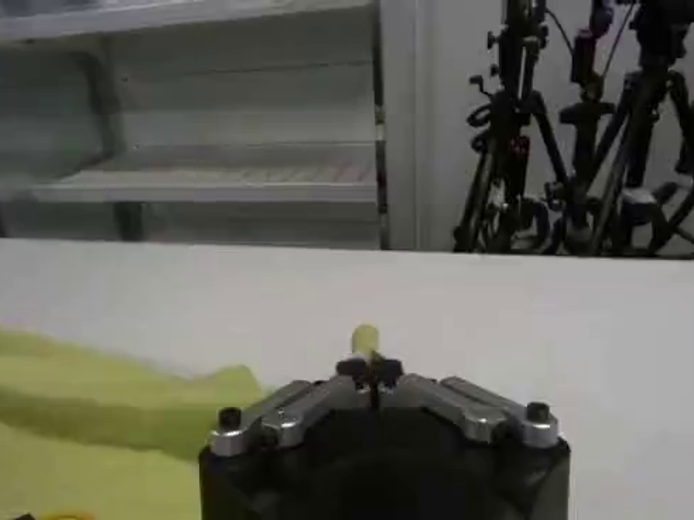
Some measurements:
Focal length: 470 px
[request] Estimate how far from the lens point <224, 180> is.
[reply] about 1063 millimeters
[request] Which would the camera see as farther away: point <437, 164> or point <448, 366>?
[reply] point <437, 164>
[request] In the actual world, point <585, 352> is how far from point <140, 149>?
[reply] about 1451 millimeters
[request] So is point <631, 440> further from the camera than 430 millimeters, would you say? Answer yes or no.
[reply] no
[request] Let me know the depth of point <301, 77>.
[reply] about 1272 millimeters
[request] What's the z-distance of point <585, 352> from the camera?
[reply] about 334 millimeters
